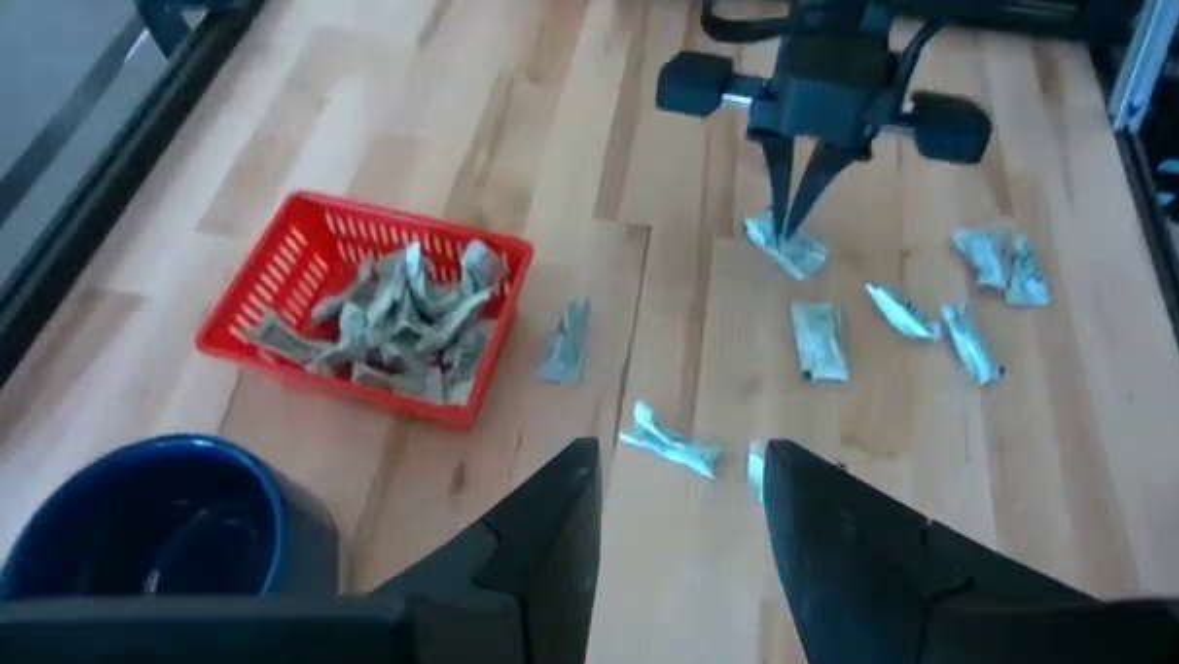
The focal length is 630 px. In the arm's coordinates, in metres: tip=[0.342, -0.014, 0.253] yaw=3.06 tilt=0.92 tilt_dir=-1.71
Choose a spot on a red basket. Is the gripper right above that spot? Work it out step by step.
Red basket: at (292, 291)
Going straight down, the gripper lands at: (613, 655)
Gap right in the picture ≈ -0.199 m
Gap up in the picture ≈ 0.194 m
Picture right, in the arm's axes = (cos(yaw), sin(yaw)) = (cos(3.06), sin(3.06)) = (-0.997, 0.082)
Picture up, in the arm's axes = (-sin(yaw), cos(yaw)) = (-0.082, -0.997)
Move = gap right * picture right + gap up * picture up = -0.199 * (-0.997, 0.082) + 0.194 * (-0.082, -0.997) = (0.182, -0.210) m
Goal = tip + move = (0.342, -0.014) + (0.182, -0.210) = (0.524, -0.224) m
Length of the move = sqrt(0.182^2 + (-0.210)^2) = 0.278 m
Lined up (within 0.02 m)? 0.278 >= 0.02, so no
